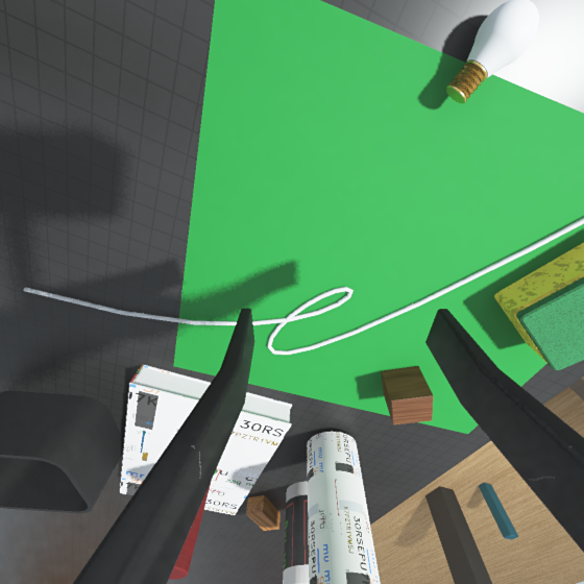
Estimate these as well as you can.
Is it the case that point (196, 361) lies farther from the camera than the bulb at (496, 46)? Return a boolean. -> true
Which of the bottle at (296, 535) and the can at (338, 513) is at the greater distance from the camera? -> bottle
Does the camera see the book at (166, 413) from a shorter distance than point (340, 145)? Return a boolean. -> false
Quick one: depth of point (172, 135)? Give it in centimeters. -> 15.2
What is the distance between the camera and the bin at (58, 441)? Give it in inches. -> 9.3
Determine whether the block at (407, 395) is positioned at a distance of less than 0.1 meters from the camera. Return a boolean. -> false
